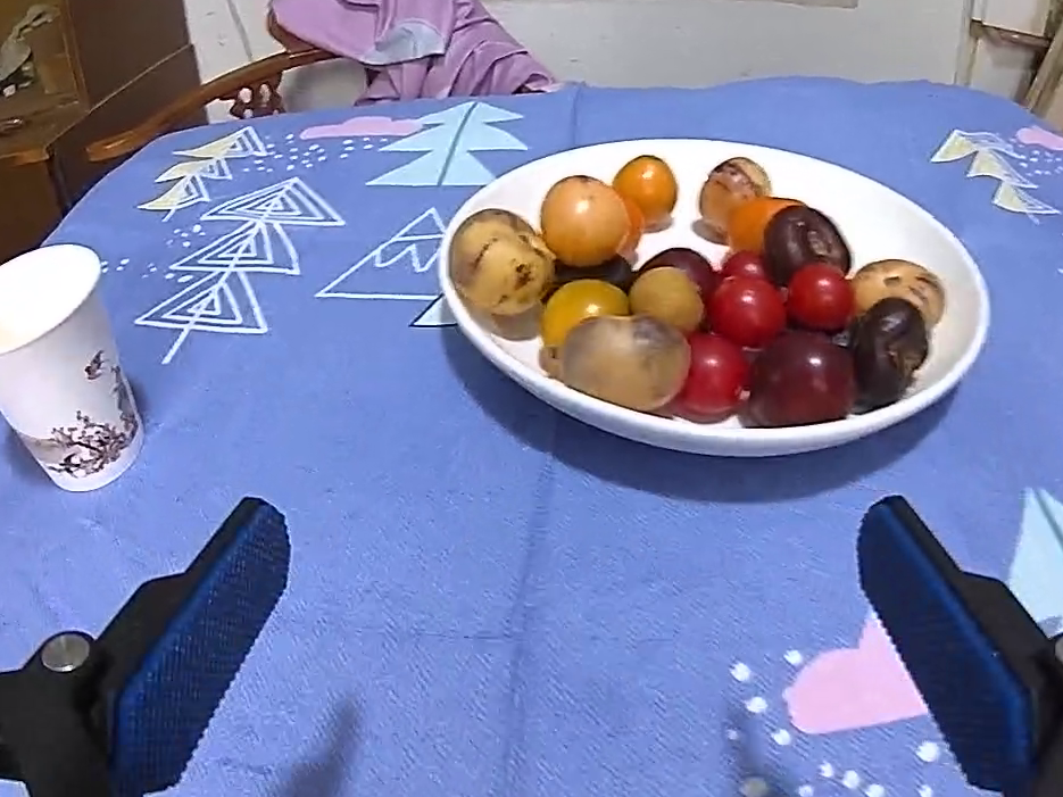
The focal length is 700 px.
- In terms of the image's left and right, which way does the white oval plate at column 881, row 226 go to reach the white paper cup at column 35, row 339?
= left
- In relation to the purple cloth at column 421, row 36, is the white oval plate at column 881, row 226 right or left in the image?
= right
- If the purple cloth at column 421, row 36 marks the destination, how far should the small round yellow-brown fruit at column 503, row 267 travel left/right, up/down and forward/back as the camera sees it? [inches] Positive means right and down and forward.
= [-8.0, -15.8, +28.5]
- Would the small round yellow-brown fruit at column 503, row 267 be too wide for fingers opened to 3 inches?
= no
- Image-space vertical direction of the white oval plate at column 881, row 226 relative to the purple cloth at column 421, row 36: up or down?
= down
